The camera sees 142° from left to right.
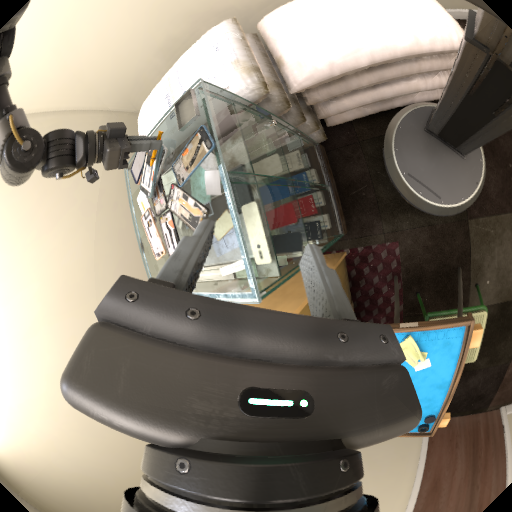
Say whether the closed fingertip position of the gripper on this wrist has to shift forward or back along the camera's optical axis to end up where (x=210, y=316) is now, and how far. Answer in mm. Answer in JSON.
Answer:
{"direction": "back", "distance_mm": 93}

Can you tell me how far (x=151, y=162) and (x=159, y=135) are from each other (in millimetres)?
71

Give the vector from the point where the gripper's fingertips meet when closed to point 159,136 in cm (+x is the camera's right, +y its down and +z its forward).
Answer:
(-20.6, -24.2, 19.7)

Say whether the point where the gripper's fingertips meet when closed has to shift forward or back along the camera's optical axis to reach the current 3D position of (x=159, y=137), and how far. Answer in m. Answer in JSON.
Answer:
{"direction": "forward", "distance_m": 0.199}

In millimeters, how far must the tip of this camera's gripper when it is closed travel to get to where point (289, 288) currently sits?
696

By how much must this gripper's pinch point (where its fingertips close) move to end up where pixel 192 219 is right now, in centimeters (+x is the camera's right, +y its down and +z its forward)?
(-15.3, -7.7, 31.4)

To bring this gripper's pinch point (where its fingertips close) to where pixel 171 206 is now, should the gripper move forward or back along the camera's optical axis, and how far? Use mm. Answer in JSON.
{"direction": "forward", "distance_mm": 355}

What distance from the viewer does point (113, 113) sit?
3.196 ft

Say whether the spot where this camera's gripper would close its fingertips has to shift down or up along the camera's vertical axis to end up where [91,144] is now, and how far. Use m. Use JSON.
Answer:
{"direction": "up", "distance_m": 0.180}

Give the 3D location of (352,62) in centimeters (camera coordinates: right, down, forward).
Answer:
(31.9, -64.0, 41.0)

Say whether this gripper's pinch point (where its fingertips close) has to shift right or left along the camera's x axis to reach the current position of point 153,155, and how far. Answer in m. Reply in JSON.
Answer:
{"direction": "left", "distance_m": 0.231}

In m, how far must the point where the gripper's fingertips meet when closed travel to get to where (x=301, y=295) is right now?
0.595

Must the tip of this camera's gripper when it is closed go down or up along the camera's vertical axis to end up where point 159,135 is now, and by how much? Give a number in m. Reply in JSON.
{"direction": "up", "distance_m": 0.244}

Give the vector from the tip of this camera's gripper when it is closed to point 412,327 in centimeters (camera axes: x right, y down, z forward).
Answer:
(42.1, 20.3, 26.9)

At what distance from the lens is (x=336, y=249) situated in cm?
122.3

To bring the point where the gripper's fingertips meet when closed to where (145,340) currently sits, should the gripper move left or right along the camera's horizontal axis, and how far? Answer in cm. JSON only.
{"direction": "left", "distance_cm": 3.2}

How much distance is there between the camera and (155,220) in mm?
579

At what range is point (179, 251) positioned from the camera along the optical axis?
10.3cm
